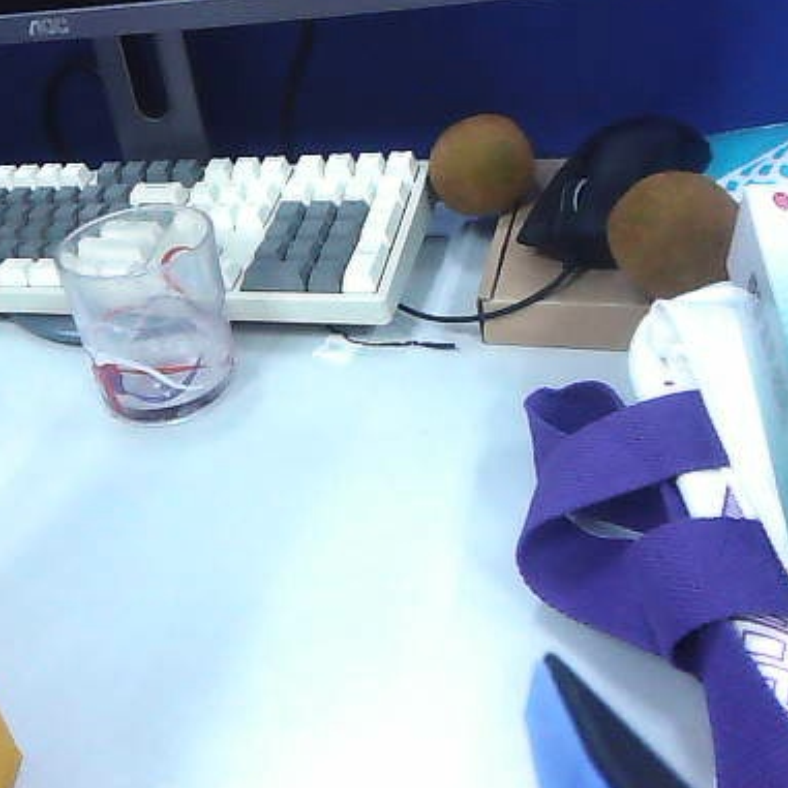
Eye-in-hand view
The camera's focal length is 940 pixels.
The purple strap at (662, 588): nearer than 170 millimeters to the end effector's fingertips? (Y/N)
N
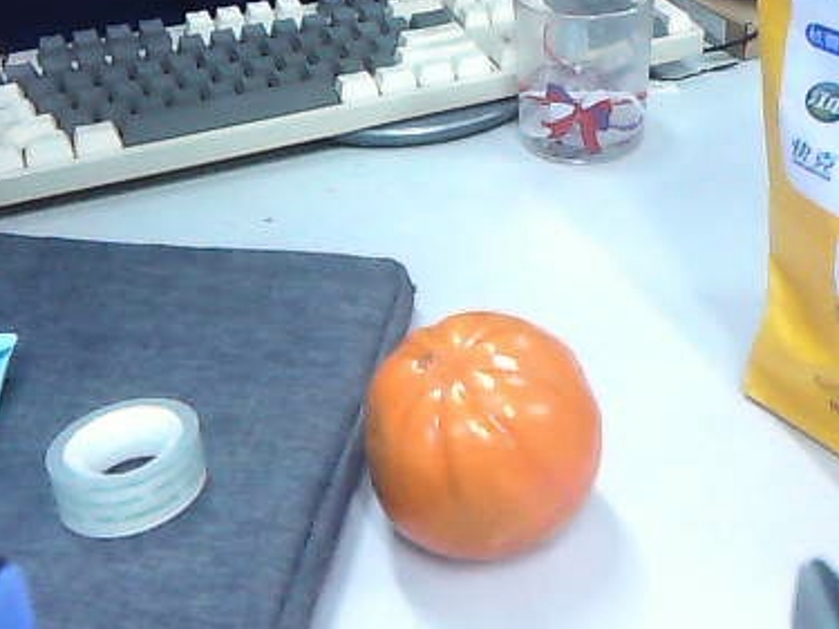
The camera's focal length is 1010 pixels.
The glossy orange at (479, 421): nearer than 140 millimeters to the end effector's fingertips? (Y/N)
N
